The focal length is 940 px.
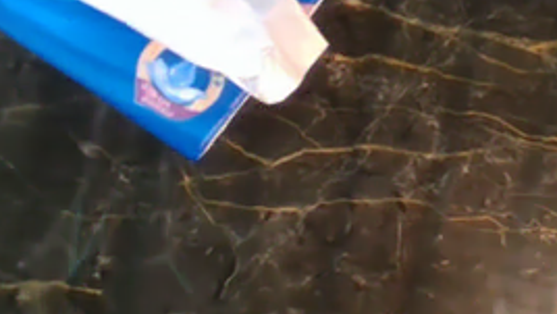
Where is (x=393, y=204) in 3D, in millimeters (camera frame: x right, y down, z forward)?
(48, 20, 392)

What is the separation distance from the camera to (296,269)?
39.3 centimetres

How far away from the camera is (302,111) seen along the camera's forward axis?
1.269 ft

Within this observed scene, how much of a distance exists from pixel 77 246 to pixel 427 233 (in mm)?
140

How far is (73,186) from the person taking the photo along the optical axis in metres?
0.385

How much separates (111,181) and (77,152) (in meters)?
0.017

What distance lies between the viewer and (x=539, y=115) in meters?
0.392

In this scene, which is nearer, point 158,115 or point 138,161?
point 158,115

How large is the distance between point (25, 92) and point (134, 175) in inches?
2.02

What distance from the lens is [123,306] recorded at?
1.279ft

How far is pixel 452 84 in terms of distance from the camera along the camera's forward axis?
389mm

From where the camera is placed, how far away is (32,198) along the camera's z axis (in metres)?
0.384

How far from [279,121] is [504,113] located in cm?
9.5

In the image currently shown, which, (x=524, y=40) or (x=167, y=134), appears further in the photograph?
(x=524, y=40)

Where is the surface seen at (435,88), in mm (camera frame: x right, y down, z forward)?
(65, -29, 389)

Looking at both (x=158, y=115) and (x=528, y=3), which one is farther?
(x=528, y=3)

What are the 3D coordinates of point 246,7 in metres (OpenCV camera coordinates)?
(-0.011, -0.052, 0.331)

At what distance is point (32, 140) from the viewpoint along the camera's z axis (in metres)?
0.382

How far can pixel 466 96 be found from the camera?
0.390 metres

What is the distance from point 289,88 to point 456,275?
0.121m

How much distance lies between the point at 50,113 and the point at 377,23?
0.437 ft
